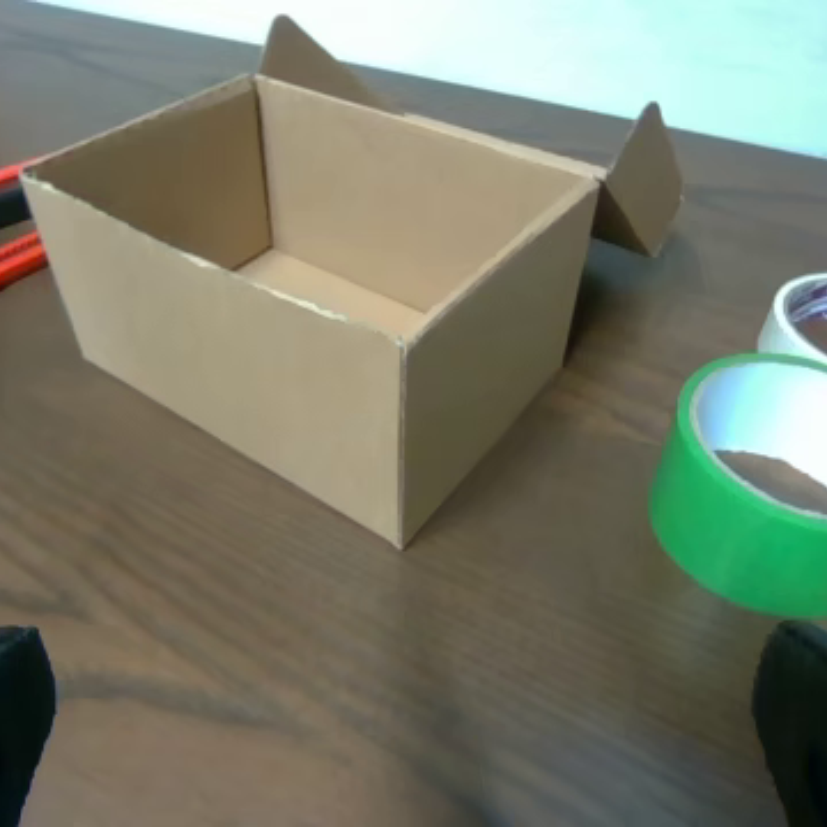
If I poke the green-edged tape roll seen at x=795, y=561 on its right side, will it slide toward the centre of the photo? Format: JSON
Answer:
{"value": "yes"}
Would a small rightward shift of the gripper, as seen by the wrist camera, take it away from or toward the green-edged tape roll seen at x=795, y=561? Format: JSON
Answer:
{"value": "toward"}
